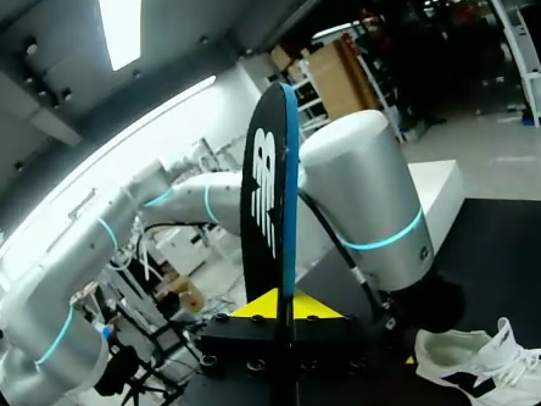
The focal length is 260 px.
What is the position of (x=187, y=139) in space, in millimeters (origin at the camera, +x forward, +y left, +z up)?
(4337, 1495, 1117)

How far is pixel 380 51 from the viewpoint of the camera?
2.817 m

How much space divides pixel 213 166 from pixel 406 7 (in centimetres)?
347.6

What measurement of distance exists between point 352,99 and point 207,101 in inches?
105.72

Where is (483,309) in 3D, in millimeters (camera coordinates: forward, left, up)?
(366, -436, -226)

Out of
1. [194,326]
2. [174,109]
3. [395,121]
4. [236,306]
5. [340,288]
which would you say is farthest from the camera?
[174,109]

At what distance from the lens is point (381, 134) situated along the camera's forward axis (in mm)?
206

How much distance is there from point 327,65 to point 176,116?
2753 mm

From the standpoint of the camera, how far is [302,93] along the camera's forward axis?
4681mm

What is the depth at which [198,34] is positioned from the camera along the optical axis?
3789 mm

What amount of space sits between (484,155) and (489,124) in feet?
2.598

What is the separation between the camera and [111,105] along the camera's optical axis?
149.30 inches

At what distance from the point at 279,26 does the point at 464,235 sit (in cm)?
472.7

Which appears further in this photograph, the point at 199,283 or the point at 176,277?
the point at 176,277

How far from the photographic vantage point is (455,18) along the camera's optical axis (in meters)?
2.010

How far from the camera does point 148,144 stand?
411.9 cm

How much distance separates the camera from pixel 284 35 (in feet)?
14.003

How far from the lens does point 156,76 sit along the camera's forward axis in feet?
13.303

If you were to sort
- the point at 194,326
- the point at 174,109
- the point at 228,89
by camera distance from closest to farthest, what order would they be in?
the point at 194,326 < the point at 174,109 < the point at 228,89

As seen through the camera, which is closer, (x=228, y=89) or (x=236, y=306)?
(x=236, y=306)

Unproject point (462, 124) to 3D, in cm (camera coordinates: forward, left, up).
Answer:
(258.6, -250.3, 102.0)

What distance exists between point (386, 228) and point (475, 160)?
8.295ft
